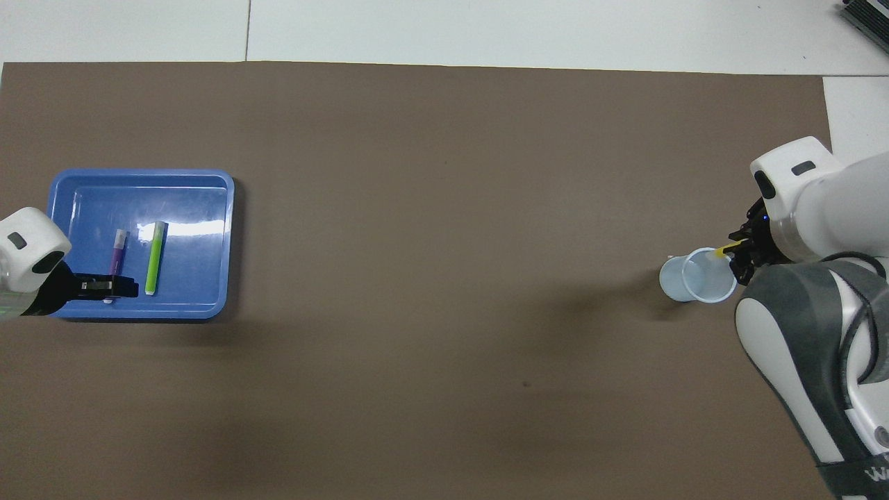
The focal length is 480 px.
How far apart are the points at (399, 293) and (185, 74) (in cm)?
60.1
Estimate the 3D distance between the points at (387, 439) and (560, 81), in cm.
74.4
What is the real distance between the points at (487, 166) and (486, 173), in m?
0.016
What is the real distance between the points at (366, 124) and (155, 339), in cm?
54.8
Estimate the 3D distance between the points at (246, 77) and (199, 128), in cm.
13.3
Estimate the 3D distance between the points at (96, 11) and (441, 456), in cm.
108.6
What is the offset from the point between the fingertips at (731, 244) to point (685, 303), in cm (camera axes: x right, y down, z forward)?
3.2, 10.7, 19.1
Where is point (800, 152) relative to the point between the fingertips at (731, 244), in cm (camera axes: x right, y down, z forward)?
-4.9, -9.0, -19.7
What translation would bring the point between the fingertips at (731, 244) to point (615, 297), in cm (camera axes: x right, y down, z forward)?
-9.5, 9.6, 20.0
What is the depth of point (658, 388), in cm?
85.1
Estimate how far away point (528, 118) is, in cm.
92.5
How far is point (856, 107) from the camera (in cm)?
93.1
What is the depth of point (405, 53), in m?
0.936
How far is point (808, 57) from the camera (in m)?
0.943
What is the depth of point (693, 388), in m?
0.853
